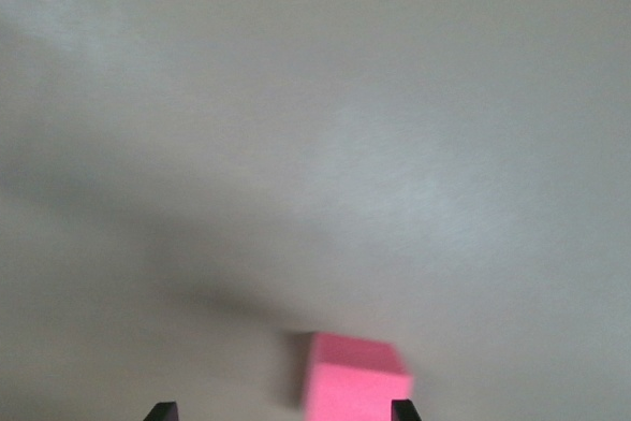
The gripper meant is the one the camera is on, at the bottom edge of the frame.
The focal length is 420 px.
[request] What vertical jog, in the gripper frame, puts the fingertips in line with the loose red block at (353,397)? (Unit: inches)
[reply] Move 1.3 in down.
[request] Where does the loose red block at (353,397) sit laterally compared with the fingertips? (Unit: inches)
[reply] About 1.4 in right.
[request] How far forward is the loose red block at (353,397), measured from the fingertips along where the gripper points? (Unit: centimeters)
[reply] 8.4 cm in the pointing direction.
